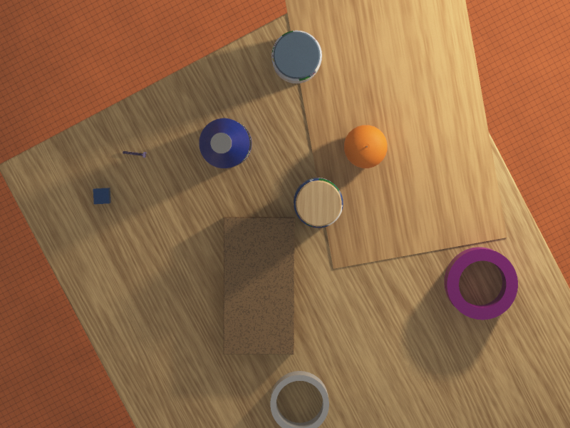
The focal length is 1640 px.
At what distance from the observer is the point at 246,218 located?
2631mm

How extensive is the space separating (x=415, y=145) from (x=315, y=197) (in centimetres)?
20.9

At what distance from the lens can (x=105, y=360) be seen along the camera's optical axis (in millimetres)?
2675

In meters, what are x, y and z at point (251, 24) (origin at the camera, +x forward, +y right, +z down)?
(3.367, -0.068, -0.389)

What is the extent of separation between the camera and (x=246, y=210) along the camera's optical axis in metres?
2.665

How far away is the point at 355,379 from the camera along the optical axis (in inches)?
105.35

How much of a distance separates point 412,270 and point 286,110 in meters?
0.332

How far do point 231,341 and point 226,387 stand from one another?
88 millimetres

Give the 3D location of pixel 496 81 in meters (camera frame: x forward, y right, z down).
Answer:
(3.370, 0.436, -0.272)

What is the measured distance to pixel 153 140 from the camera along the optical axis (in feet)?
8.730

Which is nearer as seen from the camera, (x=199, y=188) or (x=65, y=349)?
(x=199, y=188)

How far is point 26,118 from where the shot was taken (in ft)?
11.074

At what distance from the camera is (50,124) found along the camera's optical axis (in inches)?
132.90

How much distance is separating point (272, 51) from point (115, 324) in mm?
519

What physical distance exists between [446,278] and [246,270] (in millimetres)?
323

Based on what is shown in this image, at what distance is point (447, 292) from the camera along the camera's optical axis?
2.623 metres

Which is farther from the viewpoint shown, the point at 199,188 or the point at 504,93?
the point at 504,93

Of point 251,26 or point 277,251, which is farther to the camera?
point 251,26

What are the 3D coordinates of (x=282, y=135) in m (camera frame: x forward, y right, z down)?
(2.660, -0.004, -0.127)

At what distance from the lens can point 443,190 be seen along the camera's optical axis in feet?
8.729

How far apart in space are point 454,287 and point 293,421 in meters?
0.345
